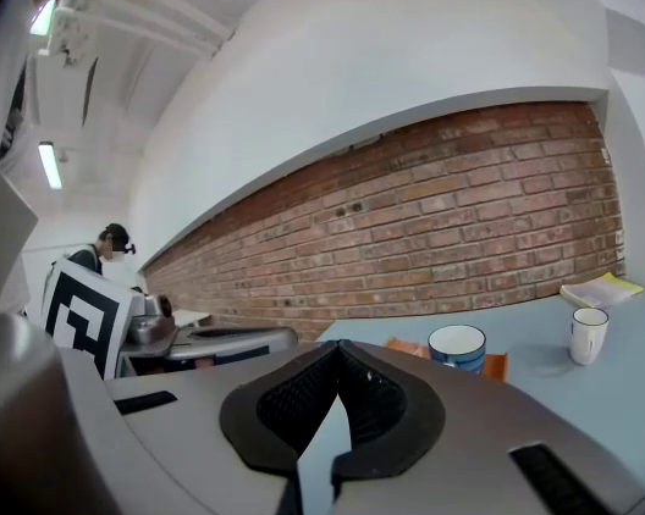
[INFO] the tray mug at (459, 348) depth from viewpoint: 18.0 cm.
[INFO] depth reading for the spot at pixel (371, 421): 7.0 cm.
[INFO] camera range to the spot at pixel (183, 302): 170.7 cm.
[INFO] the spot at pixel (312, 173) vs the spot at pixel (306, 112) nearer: The spot at pixel (306, 112).
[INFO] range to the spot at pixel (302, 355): 9.0 cm.
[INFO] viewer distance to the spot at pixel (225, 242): 111.7 cm.
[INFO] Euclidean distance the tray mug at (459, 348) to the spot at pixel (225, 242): 124.1 cm.
